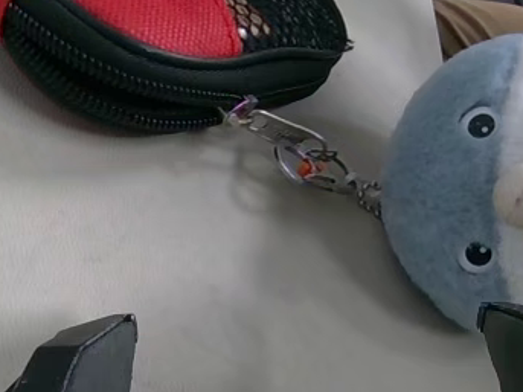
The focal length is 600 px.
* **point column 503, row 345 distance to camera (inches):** 4
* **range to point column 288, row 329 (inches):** 6
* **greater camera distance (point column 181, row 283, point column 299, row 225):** point column 299, row 225
